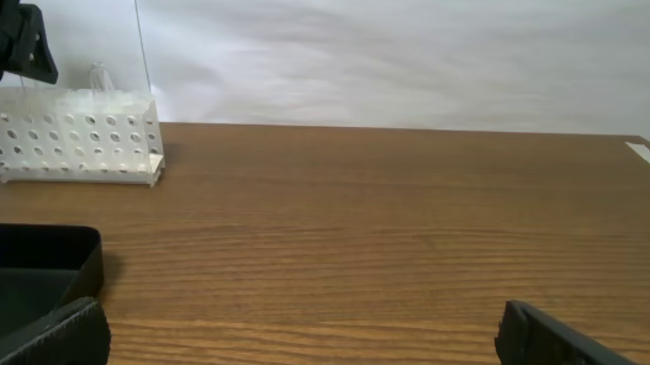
The distance between the lens and the surface at (313,246) is 385 millimeters.
The camera is separated from the surface at (327,348) by 287 millimeters.
Of the surface at (12,35) and the surface at (438,111), the camera is closer to the surface at (12,35).
From the viewpoint of this photo, the surface at (527,36) is 582 millimeters away.
From the look of it, the surface at (51,254) is 319 millimeters from the camera.
The depth of the surface at (135,266) is 343 millimeters.
